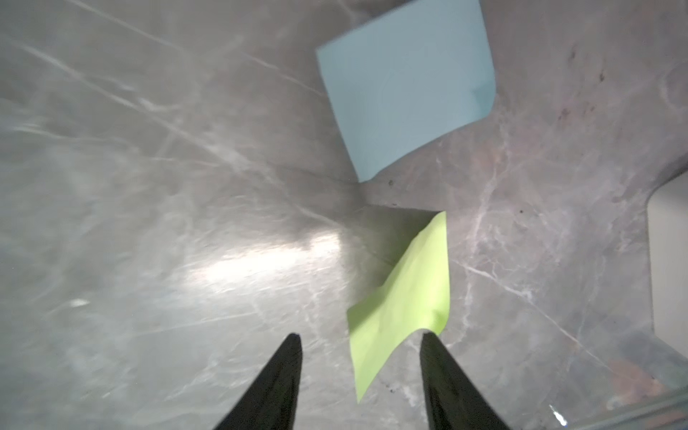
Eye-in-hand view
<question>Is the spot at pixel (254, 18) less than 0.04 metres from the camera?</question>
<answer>No</answer>
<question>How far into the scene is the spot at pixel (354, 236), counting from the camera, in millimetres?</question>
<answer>127 millimetres.</answer>
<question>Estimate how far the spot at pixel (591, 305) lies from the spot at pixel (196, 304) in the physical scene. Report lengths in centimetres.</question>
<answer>I get 25.6 centimetres.</answer>
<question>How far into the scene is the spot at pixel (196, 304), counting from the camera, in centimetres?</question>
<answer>It's about 12.7 centimetres away.</answer>
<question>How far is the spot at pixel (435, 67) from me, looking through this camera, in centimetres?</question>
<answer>It's about 10.5 centimetres away.</answer>
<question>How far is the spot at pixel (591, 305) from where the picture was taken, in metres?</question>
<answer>Its depth is about 0.172 metres.</answer>
